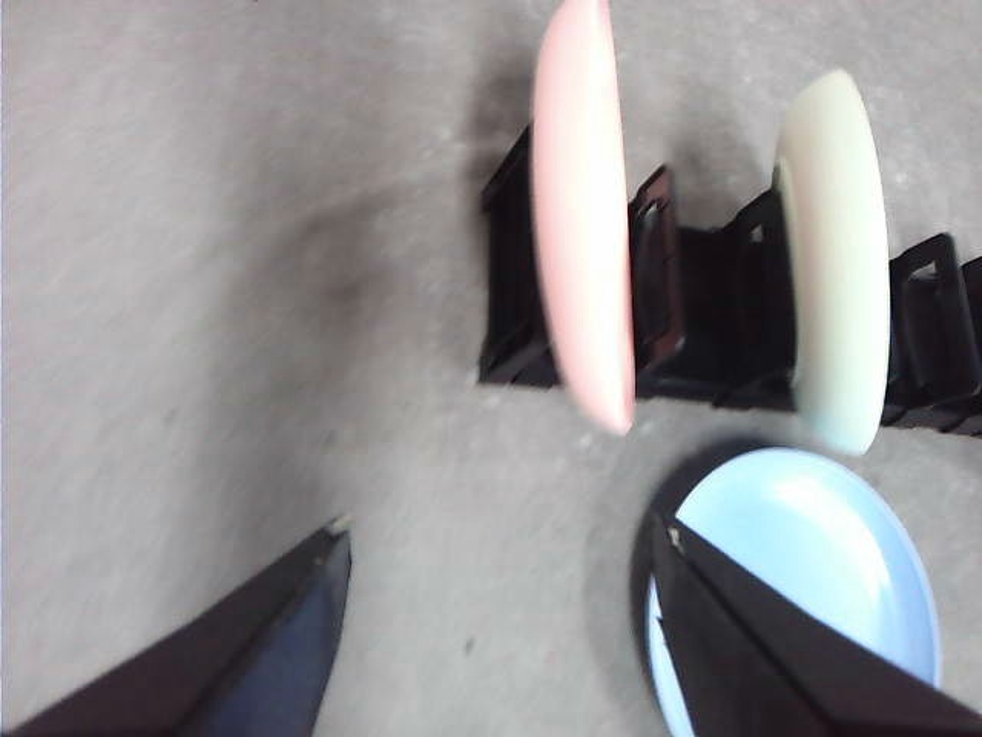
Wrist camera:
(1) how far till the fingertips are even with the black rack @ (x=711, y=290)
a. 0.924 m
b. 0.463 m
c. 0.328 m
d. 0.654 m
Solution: c. 0.328 m
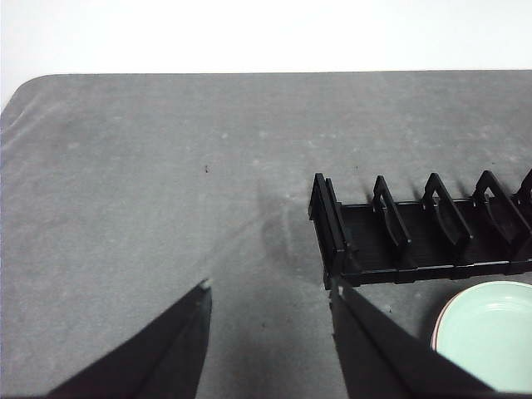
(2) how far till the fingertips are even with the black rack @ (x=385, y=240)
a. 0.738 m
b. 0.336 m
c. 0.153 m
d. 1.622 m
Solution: b. 0.336 m
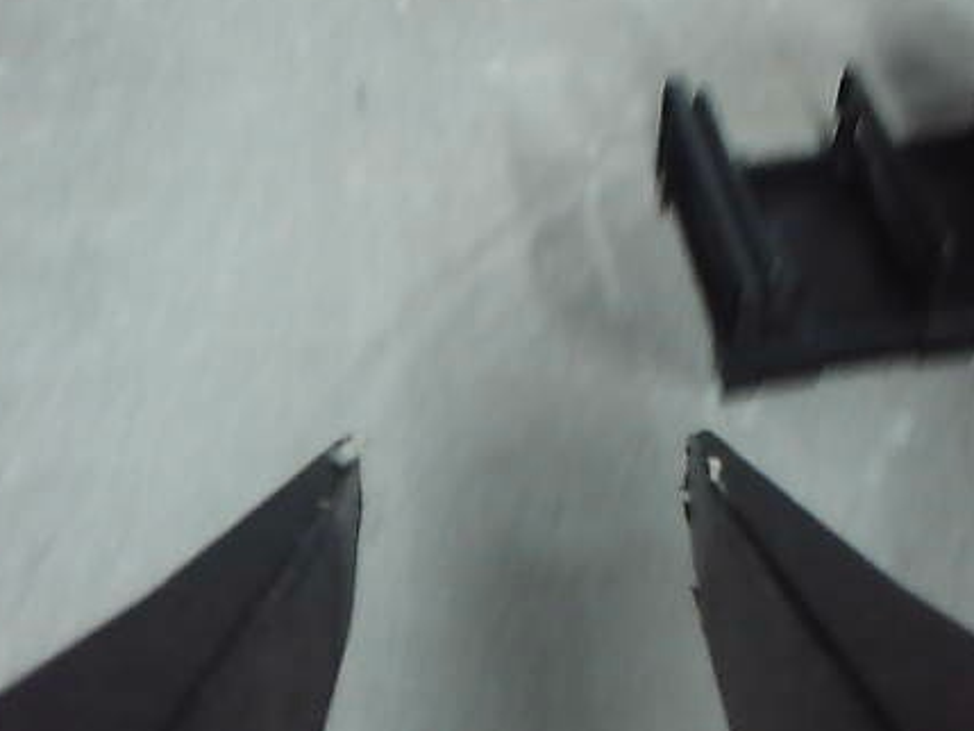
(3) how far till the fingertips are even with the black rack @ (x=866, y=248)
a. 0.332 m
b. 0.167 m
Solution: a. 0.332 m
